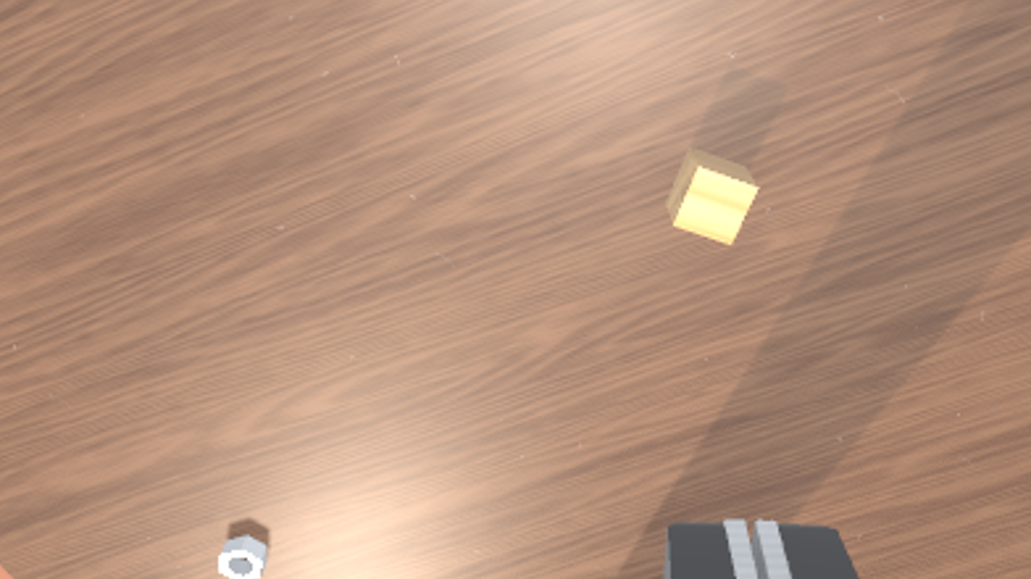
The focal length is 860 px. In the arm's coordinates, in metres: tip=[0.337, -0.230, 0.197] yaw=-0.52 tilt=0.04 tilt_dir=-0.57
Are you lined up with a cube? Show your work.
Cube: at (711, 196)
Going straight down, the gripper lands at: (621, 94)
Error right in the picture ≈ 0.026 m
Error up in the picture ≈ -0.025 m
Picture right, in the arm's axes = (cos(yaw), sin(yaw)) = (cos(-0.52), sin(-0.52)) = (0.868, -0.497)
Picture up, in the arm's axes = (-sin(yaw), cos(yaw)) = (0.497, 0.868)
Move = error right · picture right + error up · picture up = 0.026 · (0.868, -0.497) + (-0.025) · (0.497, 0.868) = (0.010, -0.035) m
New position = tip + move = (0.337, -0.230) + (0.010, -0.035) = (0.347, -0.265) m
Length of the move = √(0.010² + (-0.035)²) = 0.036 m
Lined up (within 0.02 m)? 0.036 ≥ 0.02, so no
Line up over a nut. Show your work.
Nut: at (243, 551)
Going straight down, the gripper lands at: (621, 94)
Error right in the picture ≈ -0.146 m
Error up in the picture ≈ -0.179 m
Picture right, in the arm's axes = (cos(yaw), sin(yaw)) = (cos(-0.52), sin(-0.52)) = (0.868, -0.497)
Picture up, in the arm's axes = (-sin(yaw), cos(yaw)) = (0.497, 0.868)
Move = error right · picture right + error up · picture up = -0.146 · (0.868, -0.497) + (-0.179) · (0.497, 0.868) = (-0.216, -0.083) m
New position = tip + move = (0.337, -0.230) + (-0.216, -0.083) = (0.121, -0.313) m
Length of the move = √((-0.216)² + (-0.083)²) = 0.231 m
Lined up to begin with (within 0.02 m)? 0.231 ≥ 0.02, so no
